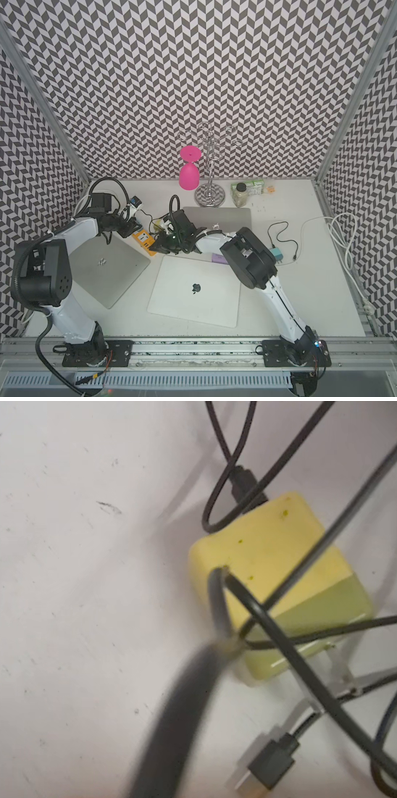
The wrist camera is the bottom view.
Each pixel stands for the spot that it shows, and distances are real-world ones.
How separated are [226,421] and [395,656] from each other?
97 mm

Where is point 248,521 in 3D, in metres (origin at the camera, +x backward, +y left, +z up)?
(-0.168, -0.015, 0.024)

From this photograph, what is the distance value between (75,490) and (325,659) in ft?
0.343

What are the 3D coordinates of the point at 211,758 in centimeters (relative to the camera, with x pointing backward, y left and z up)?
(-16.3, -0.3, -4.8)

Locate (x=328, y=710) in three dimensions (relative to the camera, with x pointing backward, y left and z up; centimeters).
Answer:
(-16.0, -3.7, -3.2)

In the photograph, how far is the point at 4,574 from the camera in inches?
6.74

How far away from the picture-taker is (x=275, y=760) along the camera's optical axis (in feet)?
0.520

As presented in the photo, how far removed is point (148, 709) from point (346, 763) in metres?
0.063

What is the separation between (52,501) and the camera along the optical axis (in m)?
0.179

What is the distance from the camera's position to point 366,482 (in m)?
0.183

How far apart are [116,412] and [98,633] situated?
0.085 meters

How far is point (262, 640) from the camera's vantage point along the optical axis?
0.156 m

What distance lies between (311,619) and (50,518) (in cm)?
9.7

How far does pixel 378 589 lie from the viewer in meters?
0.179

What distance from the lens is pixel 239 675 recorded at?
168 millimetres

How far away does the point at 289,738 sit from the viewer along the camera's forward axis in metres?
0.163

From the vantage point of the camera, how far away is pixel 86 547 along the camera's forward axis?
0.176m

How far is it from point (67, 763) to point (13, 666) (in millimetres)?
37
